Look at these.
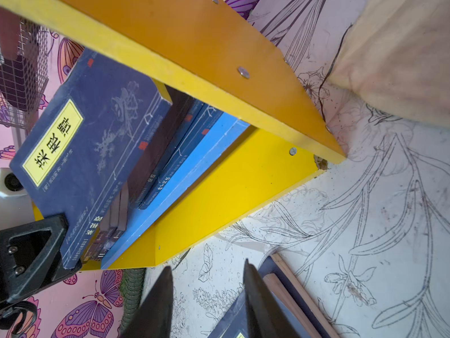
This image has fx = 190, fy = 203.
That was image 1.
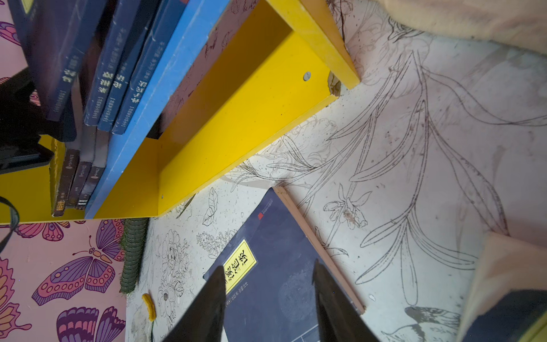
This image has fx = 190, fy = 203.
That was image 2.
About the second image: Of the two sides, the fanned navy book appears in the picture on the left.
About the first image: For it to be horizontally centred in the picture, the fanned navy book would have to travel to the right.
